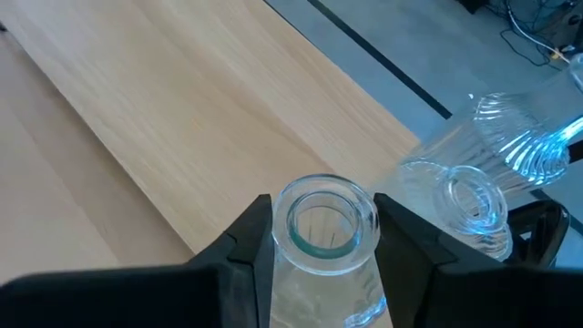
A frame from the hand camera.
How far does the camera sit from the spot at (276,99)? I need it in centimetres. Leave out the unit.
24.2
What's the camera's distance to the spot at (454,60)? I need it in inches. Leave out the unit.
69.7
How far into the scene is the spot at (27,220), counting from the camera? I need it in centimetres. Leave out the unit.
20.1
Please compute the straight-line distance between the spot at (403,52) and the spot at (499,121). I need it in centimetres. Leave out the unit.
175.0
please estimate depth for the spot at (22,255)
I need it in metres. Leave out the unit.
0.191
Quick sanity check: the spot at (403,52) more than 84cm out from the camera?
Yes.
